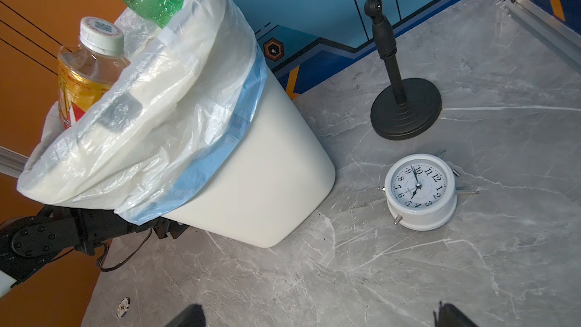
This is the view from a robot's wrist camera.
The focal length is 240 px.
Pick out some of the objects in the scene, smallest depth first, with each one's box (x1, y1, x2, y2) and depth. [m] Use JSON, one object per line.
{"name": "clear plastic bottle", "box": [58, 17, 129, 128], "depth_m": 0.223}
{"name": "white alarm clock", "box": [382, 154, 457, 231], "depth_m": 0.296}
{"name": "white trash bin", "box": [164, 68, 336, 247], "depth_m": 0.298}

